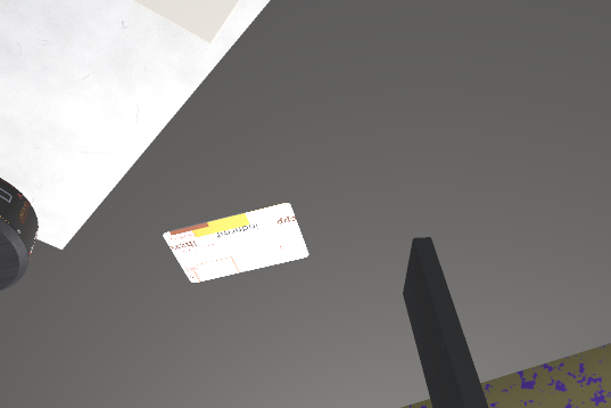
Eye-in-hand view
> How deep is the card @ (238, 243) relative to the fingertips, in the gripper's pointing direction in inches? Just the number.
7.9
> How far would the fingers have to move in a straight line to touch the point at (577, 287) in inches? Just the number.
16.5
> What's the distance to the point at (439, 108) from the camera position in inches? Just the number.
13.2
